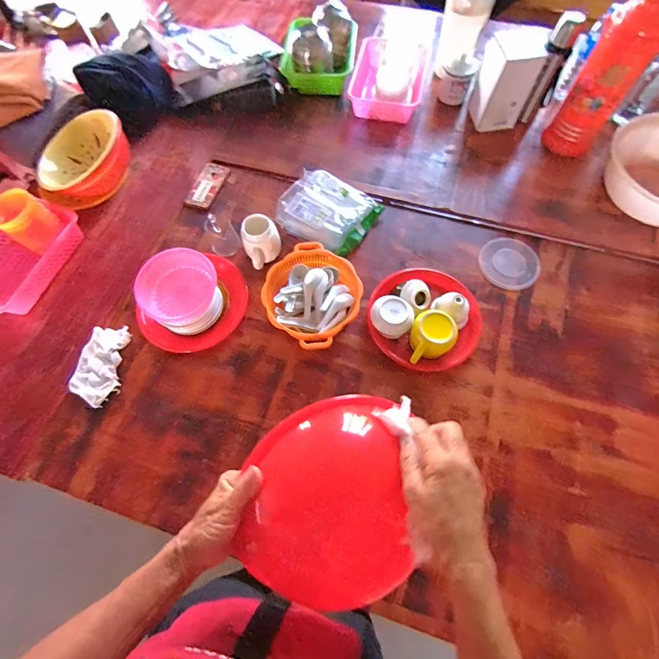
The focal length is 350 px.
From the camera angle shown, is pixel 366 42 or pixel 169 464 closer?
pixel 169 464

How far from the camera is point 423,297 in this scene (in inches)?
31.72

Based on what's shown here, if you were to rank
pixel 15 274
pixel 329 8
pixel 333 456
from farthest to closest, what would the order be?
pixel 329 8, pixel 15 274, pixel 333 456

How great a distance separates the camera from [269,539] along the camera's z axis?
36.7 cm

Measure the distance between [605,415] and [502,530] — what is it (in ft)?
1.029

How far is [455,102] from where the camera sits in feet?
3.433

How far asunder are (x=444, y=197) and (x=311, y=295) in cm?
47.3

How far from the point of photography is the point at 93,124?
3.137ft

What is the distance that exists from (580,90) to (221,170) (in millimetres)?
943

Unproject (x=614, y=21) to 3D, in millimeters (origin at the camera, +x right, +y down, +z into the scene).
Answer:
(629, -681, 769)

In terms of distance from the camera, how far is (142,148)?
1101 millimetres

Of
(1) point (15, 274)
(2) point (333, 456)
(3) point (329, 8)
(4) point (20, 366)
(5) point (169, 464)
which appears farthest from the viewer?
(3) point (329, 8)

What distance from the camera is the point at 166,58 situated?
106.2 cm

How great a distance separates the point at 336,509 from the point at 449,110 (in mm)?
1199

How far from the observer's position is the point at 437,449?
12.90 inches

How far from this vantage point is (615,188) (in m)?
0.916

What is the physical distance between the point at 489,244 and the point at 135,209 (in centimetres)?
96.3

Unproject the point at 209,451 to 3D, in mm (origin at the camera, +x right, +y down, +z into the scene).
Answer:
(-259, 262, 749)

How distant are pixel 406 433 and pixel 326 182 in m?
0.740

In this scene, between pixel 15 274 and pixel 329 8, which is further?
pixel 329 8

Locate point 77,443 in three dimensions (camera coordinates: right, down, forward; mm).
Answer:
(-541, 245, 747)

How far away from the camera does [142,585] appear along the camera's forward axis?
1.077 ft

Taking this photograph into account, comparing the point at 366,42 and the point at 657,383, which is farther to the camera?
the point at 366,42
